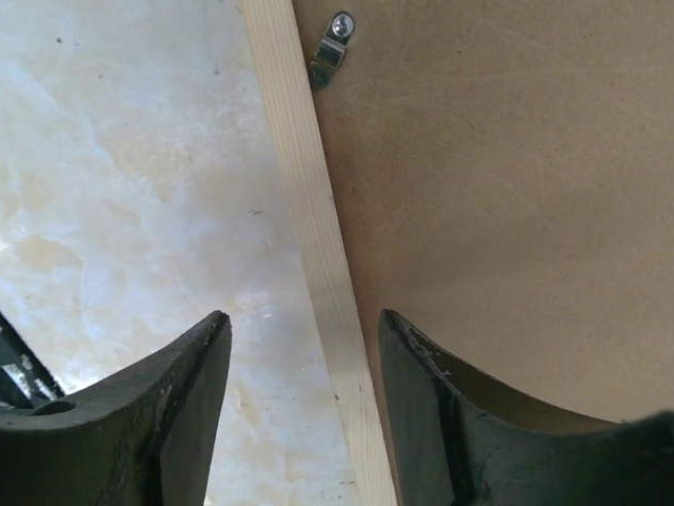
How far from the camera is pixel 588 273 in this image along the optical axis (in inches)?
6.94

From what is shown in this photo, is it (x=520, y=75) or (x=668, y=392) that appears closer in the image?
(x=520, y=75)

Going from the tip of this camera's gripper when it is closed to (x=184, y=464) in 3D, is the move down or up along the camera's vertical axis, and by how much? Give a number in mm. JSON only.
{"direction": "down", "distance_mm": 23}

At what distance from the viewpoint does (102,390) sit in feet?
0.266

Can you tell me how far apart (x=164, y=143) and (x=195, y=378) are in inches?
3.43

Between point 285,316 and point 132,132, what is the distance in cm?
8.6

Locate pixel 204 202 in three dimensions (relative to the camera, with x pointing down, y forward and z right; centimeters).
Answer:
(-1.8, 16.0, -4.7)

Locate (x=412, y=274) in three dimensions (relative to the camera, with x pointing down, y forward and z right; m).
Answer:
(0.008, 0.172, 0.028)

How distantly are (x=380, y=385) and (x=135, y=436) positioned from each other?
0.125 m

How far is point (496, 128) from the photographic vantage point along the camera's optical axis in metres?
0.157

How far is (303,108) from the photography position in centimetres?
14.1

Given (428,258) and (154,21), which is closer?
(154,21)

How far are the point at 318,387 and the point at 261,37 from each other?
131mm

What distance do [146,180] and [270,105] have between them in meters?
0.052

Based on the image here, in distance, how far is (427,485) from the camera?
91mm

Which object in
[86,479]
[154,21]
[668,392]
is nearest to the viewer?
[86,479]

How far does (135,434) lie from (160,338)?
11.5cm

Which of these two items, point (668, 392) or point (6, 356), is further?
point (668, 392)

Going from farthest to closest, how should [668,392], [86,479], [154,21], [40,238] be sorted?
1. [668,392]
2. [40,238]
3. [154,21]
4. [86,479]

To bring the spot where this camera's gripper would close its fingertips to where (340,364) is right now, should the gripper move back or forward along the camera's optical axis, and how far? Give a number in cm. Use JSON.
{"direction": "forward", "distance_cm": 2.5}

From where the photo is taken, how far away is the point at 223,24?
142mm

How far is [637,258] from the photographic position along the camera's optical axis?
0.175 m

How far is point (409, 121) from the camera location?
0.503 feet

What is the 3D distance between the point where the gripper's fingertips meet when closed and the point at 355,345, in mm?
32

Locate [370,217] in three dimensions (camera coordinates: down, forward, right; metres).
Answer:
(-0.013, 0.164, 0.012)

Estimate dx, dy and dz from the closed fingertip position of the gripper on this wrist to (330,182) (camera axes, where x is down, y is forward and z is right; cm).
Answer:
(-4.6, 1.0, 0.8)

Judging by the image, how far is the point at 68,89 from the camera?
0.475 feet
